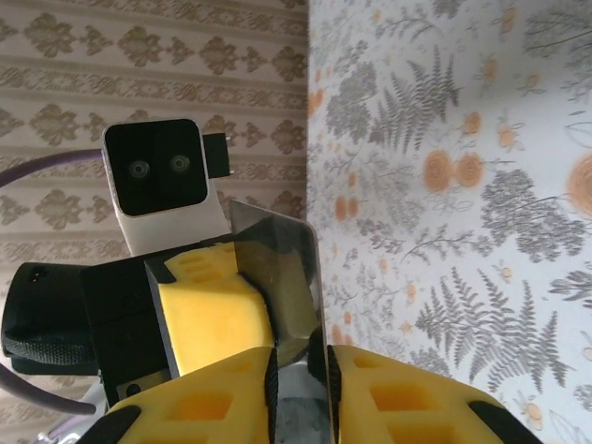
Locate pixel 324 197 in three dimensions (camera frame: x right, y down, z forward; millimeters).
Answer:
(48, -41, 612)

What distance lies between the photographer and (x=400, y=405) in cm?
7.2

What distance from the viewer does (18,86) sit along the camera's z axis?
22.80 inches

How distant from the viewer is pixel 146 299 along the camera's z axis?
0.531 ft

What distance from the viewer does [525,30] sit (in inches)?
10.19

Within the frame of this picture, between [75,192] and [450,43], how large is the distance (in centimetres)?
60.1

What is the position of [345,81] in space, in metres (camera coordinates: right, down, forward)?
(0.071, -0.204, 0.529)

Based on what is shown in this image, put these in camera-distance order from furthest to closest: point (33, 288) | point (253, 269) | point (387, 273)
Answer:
point (387, 273) > point (33, 288) > point (253, 269)

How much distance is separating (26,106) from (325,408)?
70.4 centimetres

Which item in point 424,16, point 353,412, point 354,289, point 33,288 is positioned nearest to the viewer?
point 353,412

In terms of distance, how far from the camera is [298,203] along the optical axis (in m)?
0.753

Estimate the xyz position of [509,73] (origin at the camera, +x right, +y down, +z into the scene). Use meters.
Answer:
(0.161, -0.112, 0.272)

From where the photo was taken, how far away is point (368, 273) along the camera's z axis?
481 millimetres

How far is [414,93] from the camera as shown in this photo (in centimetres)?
37.9

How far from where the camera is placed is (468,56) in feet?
1.011

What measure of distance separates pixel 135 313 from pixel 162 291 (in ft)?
0.187

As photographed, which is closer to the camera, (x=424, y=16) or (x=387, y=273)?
(x=424, y=16)

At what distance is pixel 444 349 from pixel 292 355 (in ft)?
0.996

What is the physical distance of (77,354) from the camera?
219 millimetres

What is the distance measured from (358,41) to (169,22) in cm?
36.0

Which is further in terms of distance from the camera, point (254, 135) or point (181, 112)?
point (254, 135)

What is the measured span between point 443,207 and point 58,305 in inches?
12.32

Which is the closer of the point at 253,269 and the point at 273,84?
the point at 253,269
